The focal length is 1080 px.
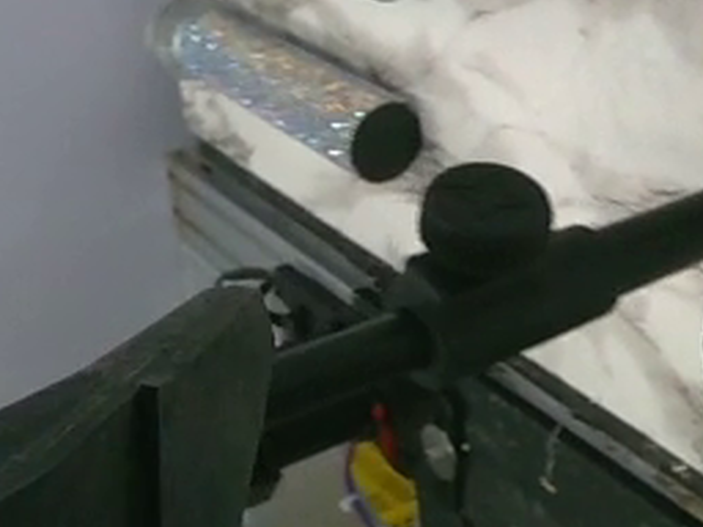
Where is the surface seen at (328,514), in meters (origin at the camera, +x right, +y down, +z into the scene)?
(-0.012, 0.162, 0.731)

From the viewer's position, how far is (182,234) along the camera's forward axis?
85.5 centimetres

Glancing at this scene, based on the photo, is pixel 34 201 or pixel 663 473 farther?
pixel 34 201

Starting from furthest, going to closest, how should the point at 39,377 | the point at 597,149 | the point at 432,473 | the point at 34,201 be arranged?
the point at 39,377 > the point at 34,201 > the point at 432,473 > the point at 597,149

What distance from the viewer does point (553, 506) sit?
479 mm

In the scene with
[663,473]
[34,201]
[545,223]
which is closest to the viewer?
[545,223]

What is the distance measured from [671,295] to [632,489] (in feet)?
0.322

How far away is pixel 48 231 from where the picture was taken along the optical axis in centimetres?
80.8

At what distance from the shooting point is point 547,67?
388 mm

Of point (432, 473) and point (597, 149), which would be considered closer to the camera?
point (597, 149)

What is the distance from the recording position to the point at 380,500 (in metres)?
0.639

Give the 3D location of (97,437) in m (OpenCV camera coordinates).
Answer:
(-0.021, 0.014, 0.097)

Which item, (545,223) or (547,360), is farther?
(547,360)

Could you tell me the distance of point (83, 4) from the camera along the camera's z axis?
75.6 centimetres

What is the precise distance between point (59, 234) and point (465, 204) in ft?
2.213

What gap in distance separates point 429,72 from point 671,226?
0.272 metres

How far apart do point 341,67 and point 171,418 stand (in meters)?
0.420

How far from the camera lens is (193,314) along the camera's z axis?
13.3cm

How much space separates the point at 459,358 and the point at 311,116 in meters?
0.329

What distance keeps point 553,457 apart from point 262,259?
0.993 ft

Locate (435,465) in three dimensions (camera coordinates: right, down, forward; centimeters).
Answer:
(4.4, 10.2, 56.0)

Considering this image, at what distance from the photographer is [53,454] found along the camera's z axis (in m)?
0.093

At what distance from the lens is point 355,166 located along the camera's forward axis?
47.2 cm
